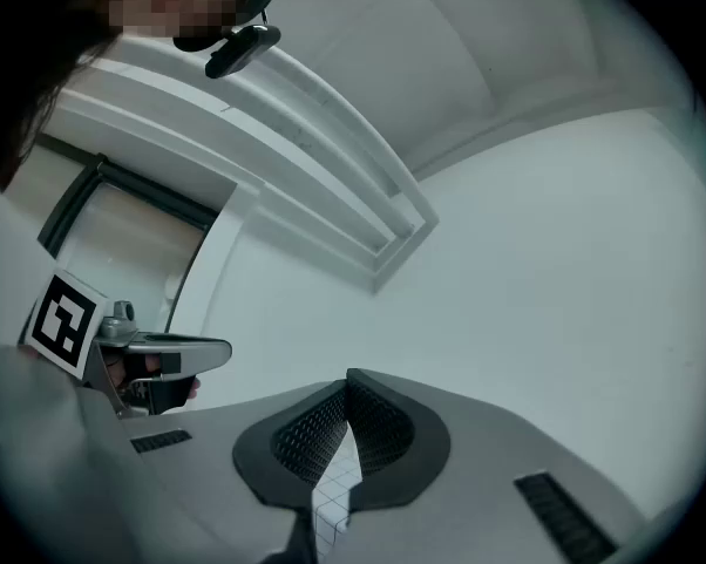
Can you tell how far the spot at (262, 238) is from the camera? Answer: From the lens, the spot at (262, 238) is about 786 mm away.
The spot at (210, 282) vs the spot at (317, 131): is the first one nearer the camera? Answer: Yes
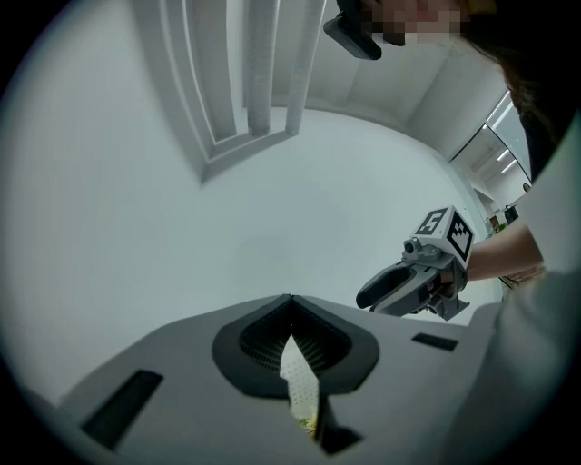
Can you tell how far the spot at (198, 115) is from the camera? Answer: From the lens, the spot at (198, 115) is about 462 mm away.
The spot at (375, 292) vs the spot at (199, 286): is the first one nearer the camera? Answer: Yes
